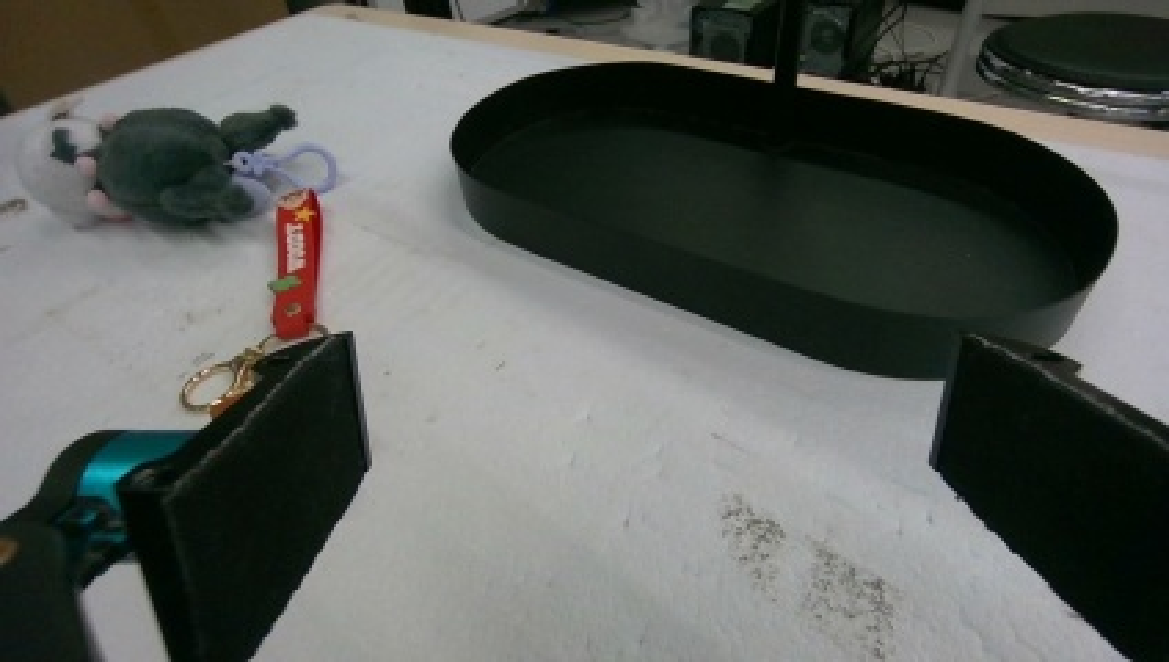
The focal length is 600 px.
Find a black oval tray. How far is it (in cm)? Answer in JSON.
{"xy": [690, 277], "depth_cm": 22.9}
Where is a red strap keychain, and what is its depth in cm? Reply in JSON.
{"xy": [296, 260], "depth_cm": 28.0}
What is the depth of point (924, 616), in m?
0.153
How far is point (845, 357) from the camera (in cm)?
21.1
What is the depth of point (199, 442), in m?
0.062
